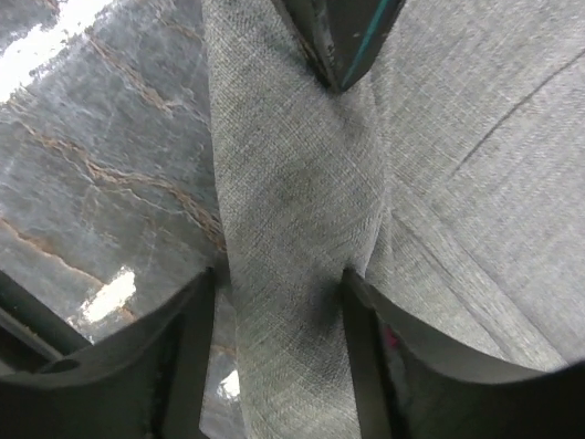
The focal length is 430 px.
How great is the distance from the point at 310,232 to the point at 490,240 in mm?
78

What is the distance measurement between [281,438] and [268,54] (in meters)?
0.135

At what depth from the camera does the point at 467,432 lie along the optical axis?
0.053 metres

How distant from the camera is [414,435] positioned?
0.069 m

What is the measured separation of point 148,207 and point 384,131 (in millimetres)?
83

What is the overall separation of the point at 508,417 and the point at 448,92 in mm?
127

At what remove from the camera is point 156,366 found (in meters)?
0.079

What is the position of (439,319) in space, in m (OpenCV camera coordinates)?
(0.060, 0.041, 0.177)

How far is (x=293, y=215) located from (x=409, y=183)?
0.153 feet

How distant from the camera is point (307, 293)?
0.482 ft

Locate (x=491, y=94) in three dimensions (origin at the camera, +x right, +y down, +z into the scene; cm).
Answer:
(7.1, -4.4, 15.5)

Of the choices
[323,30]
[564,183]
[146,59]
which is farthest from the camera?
[564,183]

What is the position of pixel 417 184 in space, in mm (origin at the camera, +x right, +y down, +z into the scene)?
(45, -13, 158)

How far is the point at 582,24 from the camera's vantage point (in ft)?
0.507

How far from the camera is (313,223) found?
0.142m

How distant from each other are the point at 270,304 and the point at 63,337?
0.074 m

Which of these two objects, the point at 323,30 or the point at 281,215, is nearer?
the point at 323,30

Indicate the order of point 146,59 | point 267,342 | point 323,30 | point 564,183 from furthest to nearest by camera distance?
1. point 564,183
2. point 267,342
3. point 146,59
4. point 323,30

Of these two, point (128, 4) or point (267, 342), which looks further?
point (267, 342)

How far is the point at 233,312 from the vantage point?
159mm

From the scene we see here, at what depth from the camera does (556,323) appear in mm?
193

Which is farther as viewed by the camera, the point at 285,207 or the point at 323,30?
the point at 285,207

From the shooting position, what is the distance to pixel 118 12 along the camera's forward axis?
122 millimetres
